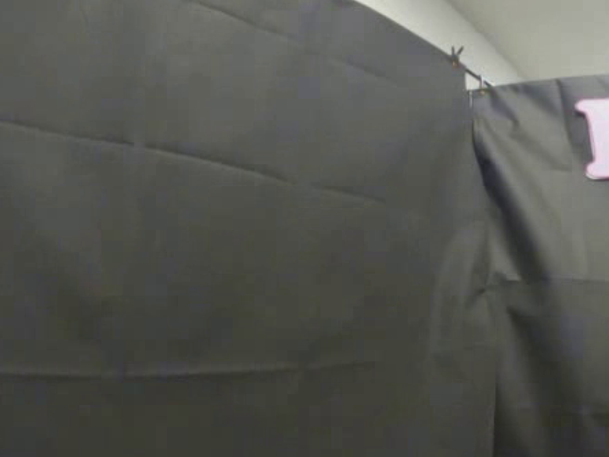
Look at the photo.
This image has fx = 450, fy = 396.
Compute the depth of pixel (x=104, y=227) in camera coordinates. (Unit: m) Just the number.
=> 0.644
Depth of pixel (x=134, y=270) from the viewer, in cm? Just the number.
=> 66.1
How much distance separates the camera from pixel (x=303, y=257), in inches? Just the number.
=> 34.7
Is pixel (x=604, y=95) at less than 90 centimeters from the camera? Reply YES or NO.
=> NO.
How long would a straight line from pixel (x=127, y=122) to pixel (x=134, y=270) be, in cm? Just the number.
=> 28.5
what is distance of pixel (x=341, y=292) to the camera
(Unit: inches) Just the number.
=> 36.4
